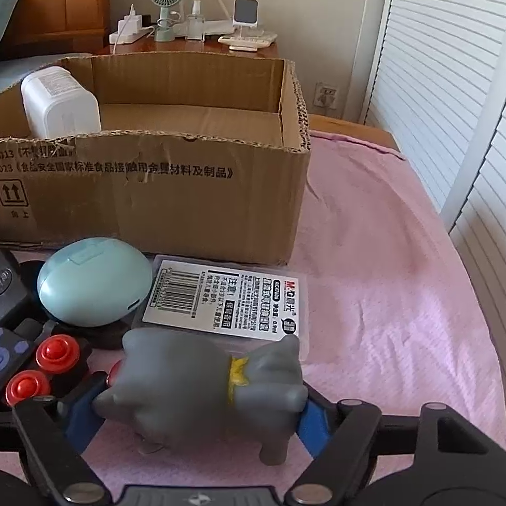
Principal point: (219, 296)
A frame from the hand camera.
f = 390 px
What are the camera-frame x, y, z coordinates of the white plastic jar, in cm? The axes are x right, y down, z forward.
[-9.4, -12.3, 22.0]
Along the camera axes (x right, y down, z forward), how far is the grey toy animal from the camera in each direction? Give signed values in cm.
[0.3, 2.9, 12.0]
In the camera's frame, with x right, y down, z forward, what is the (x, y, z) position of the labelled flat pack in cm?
[1.3, 0.4, 19.7]
